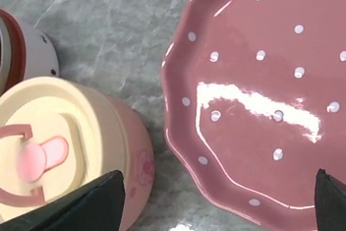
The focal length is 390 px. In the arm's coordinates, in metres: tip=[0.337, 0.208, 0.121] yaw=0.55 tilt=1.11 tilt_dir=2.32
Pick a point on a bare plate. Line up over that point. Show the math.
Bare plate: pixel (322, 67)
Going straight down, the gripper lands at: (285, 192)
Offset right in the picture ≈ 0.026 m
Offset up in the picture ≈ 0.078 m
Picture right, in the arm's axes = (cos(yaw), sin(yaw)) = (cos(0.55), sin(0.55)) = (0.853, 0.523)
Picture up, in the arm's axes = (-sin(yaw), cos(yaw)) = (-0.523, 0.853)
Move = offset right × picture right + offset up × picture up = 0.026 × (0.853, 0.523) + 0.078 × (-0.523, 0.853) = (-0.019, 0.080) m
Goal = tip + move = (0.337, 0.208) + (-0.019, 0.080) = (0.318, 0.288) m
Distance to move = √((-0.019)² + 0.080²) = 0.082 m
Lined up before the move (within 0.02 m)? 0.082 ≥ 0.02, so no
